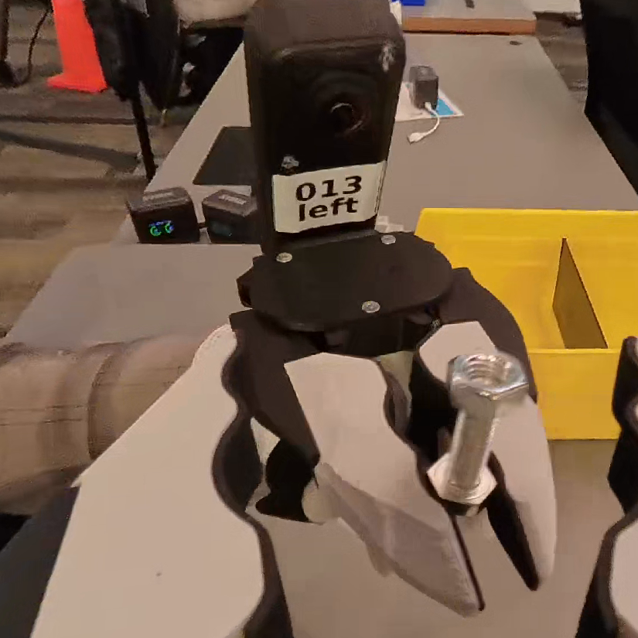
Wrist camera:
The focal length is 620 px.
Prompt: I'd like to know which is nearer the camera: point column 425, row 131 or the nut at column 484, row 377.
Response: Comparing point column 425, row 131 with the nut at column 484, row 377, the nearer to the camera is the nut at column 484, row 377.

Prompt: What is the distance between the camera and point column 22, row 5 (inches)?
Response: From where the picture was taken, point column 22, row 5 is about 203.6 inches away.

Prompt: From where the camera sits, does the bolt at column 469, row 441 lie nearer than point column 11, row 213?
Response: yes

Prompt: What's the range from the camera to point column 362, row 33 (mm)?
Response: Point column 362, row 33 has a depth from the camera of 183 millimetres.

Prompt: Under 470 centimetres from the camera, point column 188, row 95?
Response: yes

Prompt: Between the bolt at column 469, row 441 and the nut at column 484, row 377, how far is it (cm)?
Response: The segment joining the nut at column 484, row 377 and the bolt at column 469, row 441 has a length of 1.7 centimetres.

